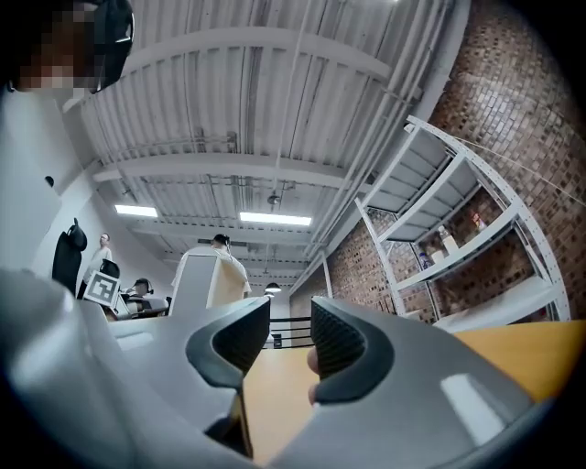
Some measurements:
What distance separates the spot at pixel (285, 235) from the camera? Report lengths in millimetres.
3564 mm

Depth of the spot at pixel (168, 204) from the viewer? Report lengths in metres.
2.50 m

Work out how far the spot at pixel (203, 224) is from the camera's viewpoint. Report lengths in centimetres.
316 cm

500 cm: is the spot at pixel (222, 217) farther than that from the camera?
No

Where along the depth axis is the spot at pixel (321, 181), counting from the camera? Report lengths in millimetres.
2053 mm

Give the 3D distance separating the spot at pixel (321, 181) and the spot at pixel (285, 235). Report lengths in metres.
1.86 m

